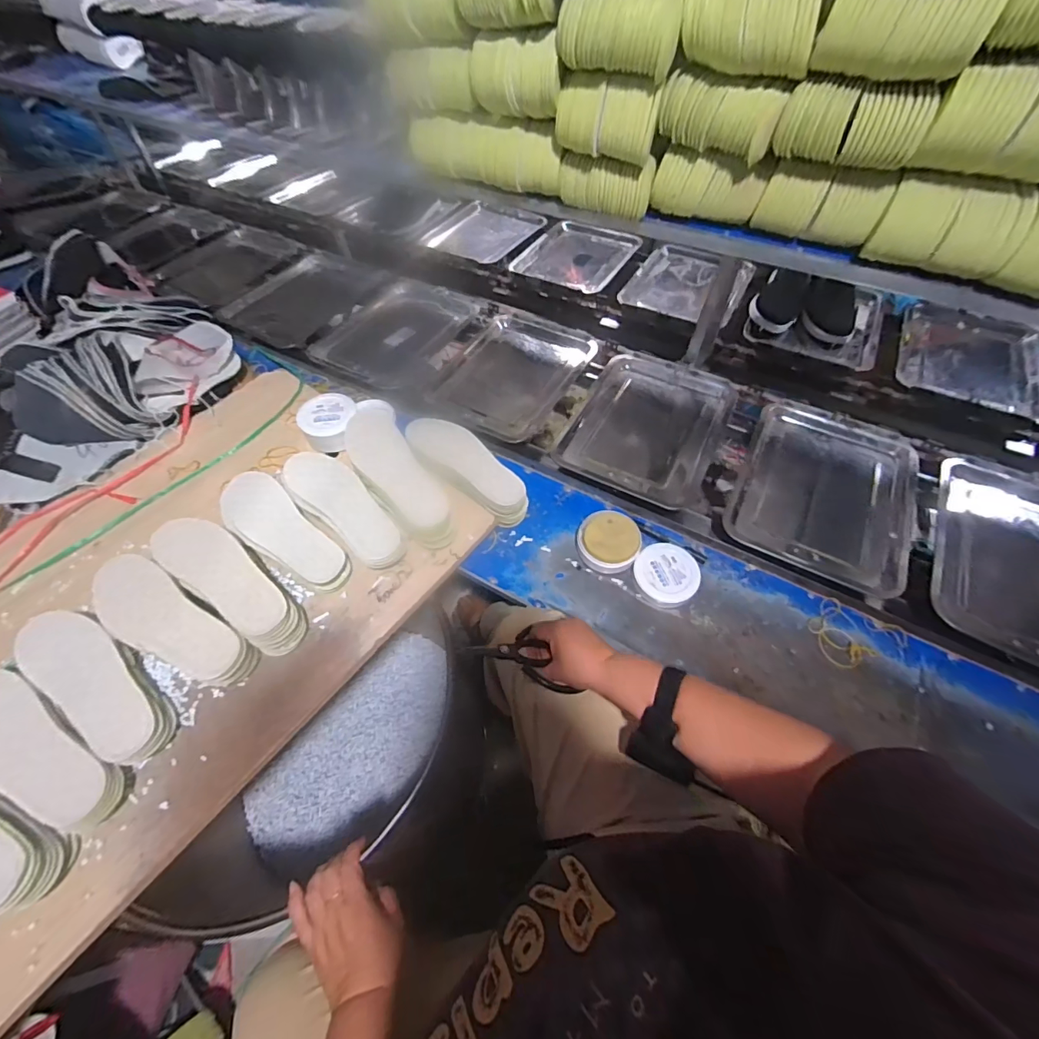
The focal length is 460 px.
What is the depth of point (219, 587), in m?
0.605
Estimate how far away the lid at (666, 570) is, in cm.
73.5
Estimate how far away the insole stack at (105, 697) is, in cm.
58.2
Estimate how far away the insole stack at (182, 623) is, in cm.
60.3
